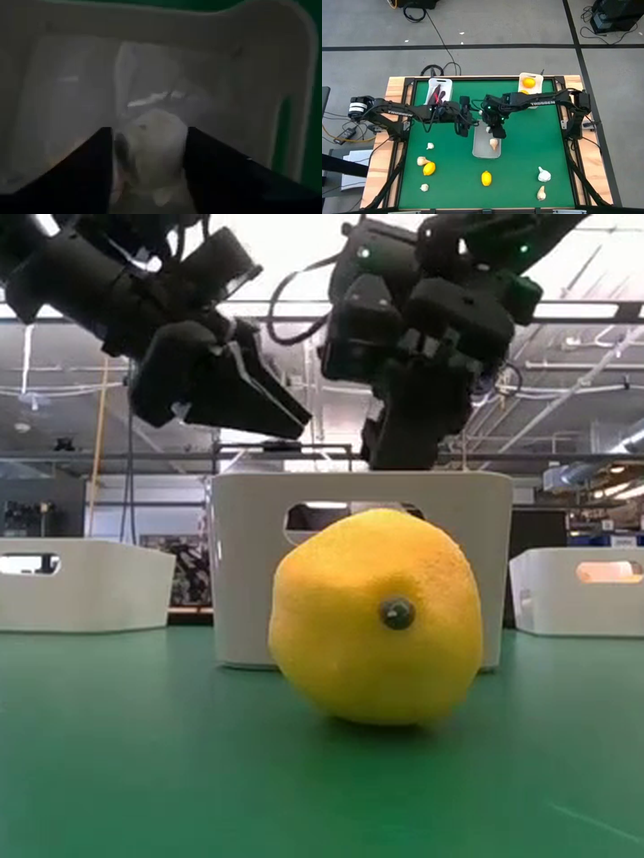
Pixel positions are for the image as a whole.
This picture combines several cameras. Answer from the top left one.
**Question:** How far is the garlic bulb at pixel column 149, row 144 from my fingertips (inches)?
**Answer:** approximately 0.5 inches

